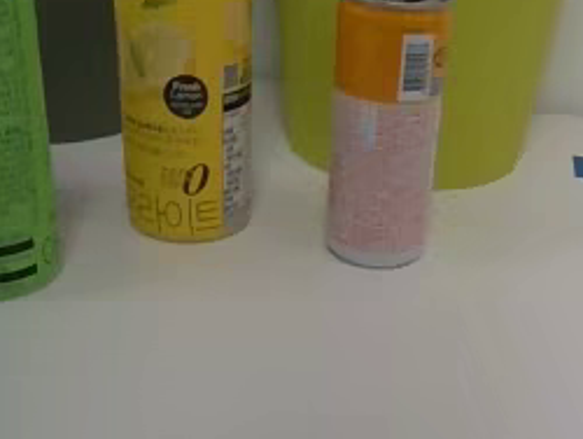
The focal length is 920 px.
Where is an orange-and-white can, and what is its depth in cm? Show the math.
Position in the image: (385, 120)
Endpoints: (333, 119), (440, 125)
Size in pixels = sqrt((440 - 333)^2 + (125 - 119)^2) = 107 px
Physical size: about 5.1 cm
Depth = focal length * physical size / size in pixels = 920 * 5.1 / 107 = 43.9 cm
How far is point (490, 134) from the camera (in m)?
0.556
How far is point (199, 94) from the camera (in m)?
0.430
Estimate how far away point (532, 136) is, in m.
0.656
